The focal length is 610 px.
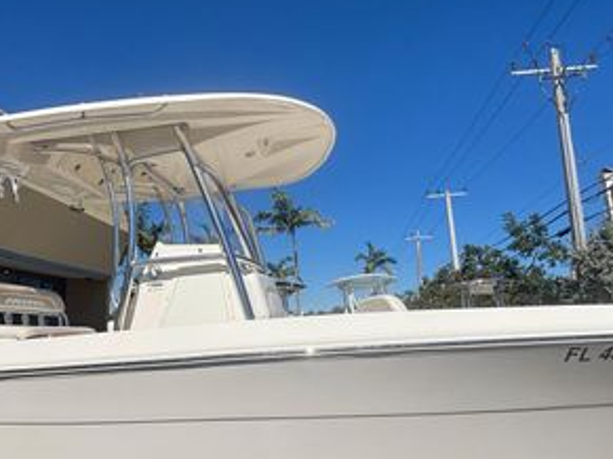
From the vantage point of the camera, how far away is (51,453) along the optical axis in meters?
1.95

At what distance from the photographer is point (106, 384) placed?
193 cm

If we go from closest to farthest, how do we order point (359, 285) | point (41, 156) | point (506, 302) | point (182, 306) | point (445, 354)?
point (445, 354)
point (182, 306)
point (41, 156)
point (359, 285)
point (506, 302)

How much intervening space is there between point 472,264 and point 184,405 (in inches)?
989

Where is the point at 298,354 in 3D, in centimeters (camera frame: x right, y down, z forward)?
(-3, 38, 189)

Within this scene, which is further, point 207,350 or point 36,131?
point 36,131

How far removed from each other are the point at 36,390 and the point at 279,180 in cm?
279

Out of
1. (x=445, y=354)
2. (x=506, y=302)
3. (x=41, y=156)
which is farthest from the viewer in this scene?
(x=506, y=302)

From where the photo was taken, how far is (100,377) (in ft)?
6.33

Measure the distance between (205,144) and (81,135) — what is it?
0.69 metres

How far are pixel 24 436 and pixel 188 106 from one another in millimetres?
1652

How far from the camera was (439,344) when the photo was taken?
189cm

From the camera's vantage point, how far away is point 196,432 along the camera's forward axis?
1919 millimetres

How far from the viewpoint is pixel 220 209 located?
345 cm

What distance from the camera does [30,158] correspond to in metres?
3.52

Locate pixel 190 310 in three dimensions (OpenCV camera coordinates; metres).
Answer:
(-0.58, 0.40, 2.95)

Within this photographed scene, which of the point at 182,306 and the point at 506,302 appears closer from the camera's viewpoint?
the point at 182,306

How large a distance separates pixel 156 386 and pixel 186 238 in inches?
89.7

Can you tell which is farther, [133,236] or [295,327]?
[133,236]

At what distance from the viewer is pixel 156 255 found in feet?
10.4

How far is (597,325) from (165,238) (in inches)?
108

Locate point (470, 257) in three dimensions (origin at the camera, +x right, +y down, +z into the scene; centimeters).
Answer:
(674, 119, 2653)

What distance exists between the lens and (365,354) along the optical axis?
74.7 inches
